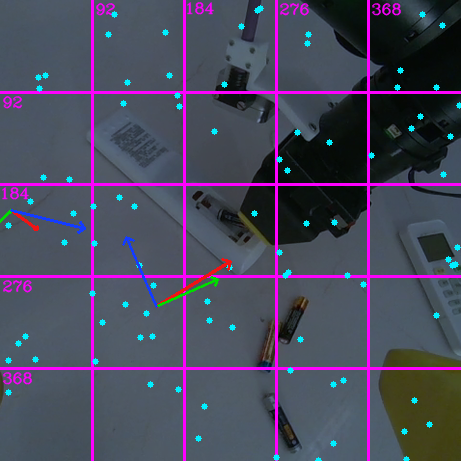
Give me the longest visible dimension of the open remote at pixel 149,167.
18.1 centimetres
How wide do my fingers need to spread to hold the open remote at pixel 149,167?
4.7 centimetres
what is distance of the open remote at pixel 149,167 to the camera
32.3 centimetres
